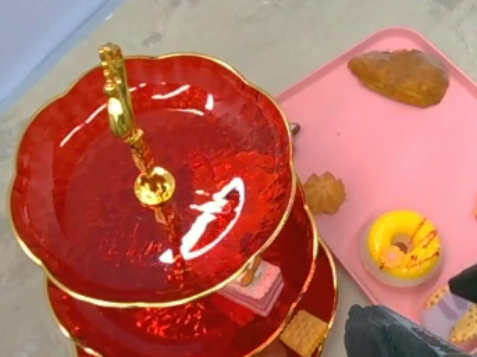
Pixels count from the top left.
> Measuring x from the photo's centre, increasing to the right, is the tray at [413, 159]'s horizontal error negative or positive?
positive
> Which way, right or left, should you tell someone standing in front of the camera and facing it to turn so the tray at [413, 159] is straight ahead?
left
